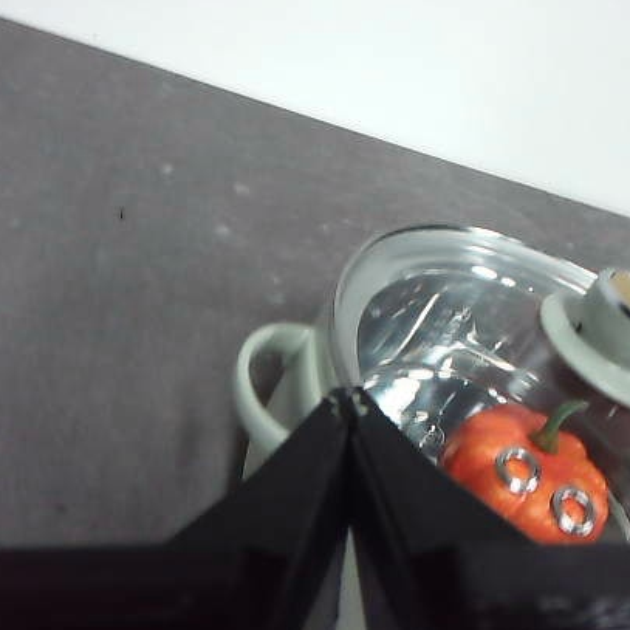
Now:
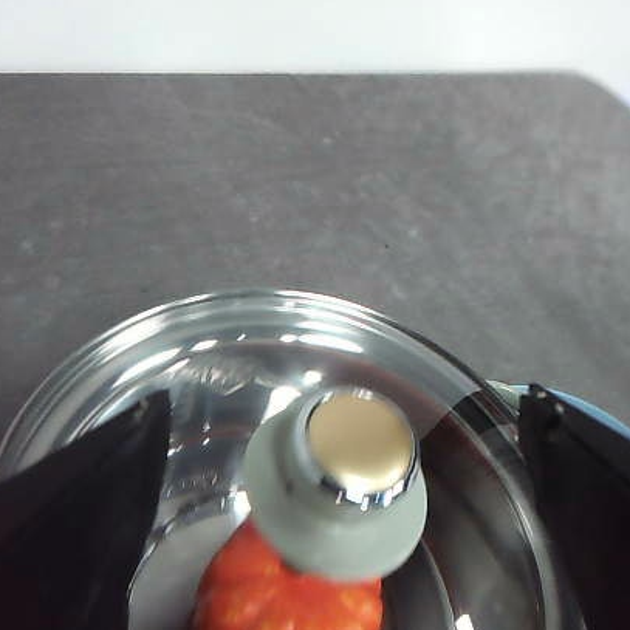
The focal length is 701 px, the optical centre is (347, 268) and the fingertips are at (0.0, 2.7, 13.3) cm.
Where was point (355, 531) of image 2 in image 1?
[629, 375]
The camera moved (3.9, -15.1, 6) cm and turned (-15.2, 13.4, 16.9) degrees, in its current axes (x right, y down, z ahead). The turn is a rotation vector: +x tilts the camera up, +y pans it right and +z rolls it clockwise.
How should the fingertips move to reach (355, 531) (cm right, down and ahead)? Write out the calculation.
In image 1: (629, 375)
Lens distortion: small
Corrected for the turn = (629, 375) rotated by (15.2, -13.4, -16.9) degrees = (446, 130)
Disparity in y = 130 − 531 = -401 px
Pixels from centre = 130 − 268 = -138 px
Depth = (focal length × move down − pixels from centre × move ahead) ÷ disparity = (701 × (-15.1) − (-138) × 6) ÷ (-401) = (-10585.1 − (-828)) ÷ (-401) = -9757.1 ÷ (-401) = 24.3 cm
Right of the camera = (x − centre x) × depth ÷ focal length = (355 − 347) × 24.3 ÷ 701 = 0.3 cm
Down from the camera = (y − centre y) × depth ÷ focal length = (531 − 268) × 24.3 ÷ 701 = 9.1 cm
Offset = (right, down, depth) − fingertips = (0.3, 9.1, 24.3) − (0.0, 2.7, 13.3) = (0.3, 6.4, 11.0) cm
Is that point where the fingertips would close? no
